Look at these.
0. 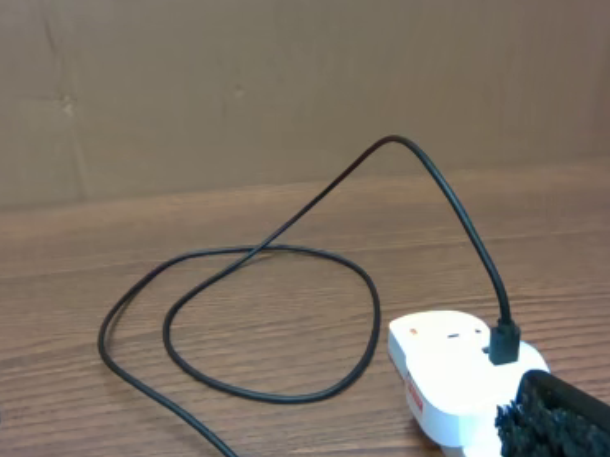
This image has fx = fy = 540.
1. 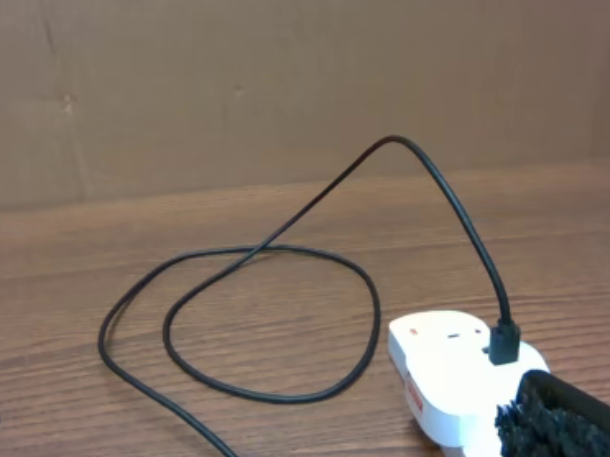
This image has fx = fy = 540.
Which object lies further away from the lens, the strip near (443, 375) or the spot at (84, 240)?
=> the spot at (84, 240)
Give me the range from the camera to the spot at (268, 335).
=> approximately 39.4 centimeters
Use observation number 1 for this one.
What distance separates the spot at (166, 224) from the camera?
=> approximately 55.7 centimeters
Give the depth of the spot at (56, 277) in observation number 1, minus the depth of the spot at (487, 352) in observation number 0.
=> 18.3 centimeters
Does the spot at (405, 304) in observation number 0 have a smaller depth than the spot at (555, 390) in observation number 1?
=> no
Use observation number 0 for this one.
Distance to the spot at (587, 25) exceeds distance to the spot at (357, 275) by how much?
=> approximately 14.9 centimeters
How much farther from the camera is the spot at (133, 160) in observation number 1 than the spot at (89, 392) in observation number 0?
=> 25.7 centimeters
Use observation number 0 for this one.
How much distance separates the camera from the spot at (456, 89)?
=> approximately 62.2 centimeters
